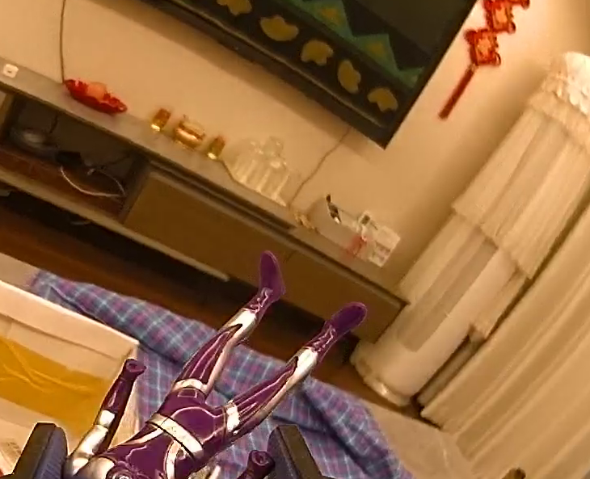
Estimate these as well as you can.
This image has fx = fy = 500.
Does the point at (328, 328) lie beyond 29 centimetres of the camera? Return a boolean.
Answer: false
Is the point at (500, 249) at less than 100 centimetres from the camera? Return a boolean.
Answer: false
ok so the point at (456, 427) and the point at (23, 393), which one is further away from the camera in this shot
Answer: point at (456, 427)
